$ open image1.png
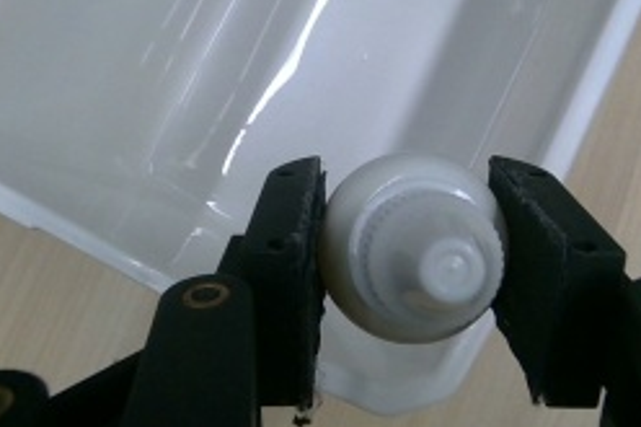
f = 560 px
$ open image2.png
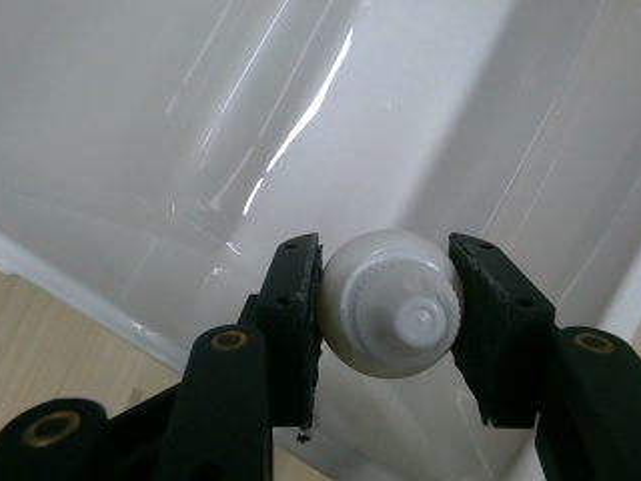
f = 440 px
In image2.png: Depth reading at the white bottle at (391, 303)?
83mm
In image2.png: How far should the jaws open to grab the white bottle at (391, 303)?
28mm
